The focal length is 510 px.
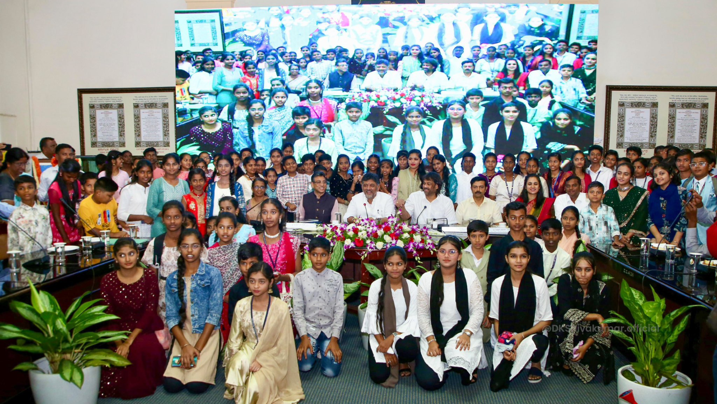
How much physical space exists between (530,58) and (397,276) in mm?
5439

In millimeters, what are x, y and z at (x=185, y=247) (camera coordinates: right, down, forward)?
(-1141, 297, 3342)

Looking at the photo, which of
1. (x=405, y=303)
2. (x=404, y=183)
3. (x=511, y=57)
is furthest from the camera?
(x=511, y=57)

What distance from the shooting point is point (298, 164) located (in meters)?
7.77

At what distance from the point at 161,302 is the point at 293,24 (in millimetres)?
5531

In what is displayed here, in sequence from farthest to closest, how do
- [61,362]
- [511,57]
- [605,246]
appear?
[511,57] → [605,246] → [61,362]

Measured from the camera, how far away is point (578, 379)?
341cm

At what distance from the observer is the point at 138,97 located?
338 inches

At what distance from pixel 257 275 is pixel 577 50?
641 cm

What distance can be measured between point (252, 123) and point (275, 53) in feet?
3.77

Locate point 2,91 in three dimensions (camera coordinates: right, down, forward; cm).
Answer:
(-612, -190, 873)

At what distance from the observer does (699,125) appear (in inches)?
311

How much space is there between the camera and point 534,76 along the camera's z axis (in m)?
7.63

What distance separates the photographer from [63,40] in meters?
8.69

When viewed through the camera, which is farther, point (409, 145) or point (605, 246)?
point (409, 145)

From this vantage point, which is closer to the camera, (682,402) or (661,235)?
(682,402)

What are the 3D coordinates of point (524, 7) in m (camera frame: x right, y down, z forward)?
(2.47, -2.91, 7.59)

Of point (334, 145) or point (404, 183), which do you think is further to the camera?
point (334, 145)

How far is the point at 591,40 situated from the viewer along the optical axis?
7414 millimetres

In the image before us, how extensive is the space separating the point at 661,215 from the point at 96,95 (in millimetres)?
8524

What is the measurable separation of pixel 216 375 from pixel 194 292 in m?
0.63

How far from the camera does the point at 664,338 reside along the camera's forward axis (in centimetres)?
280

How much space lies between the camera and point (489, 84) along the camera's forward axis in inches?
305
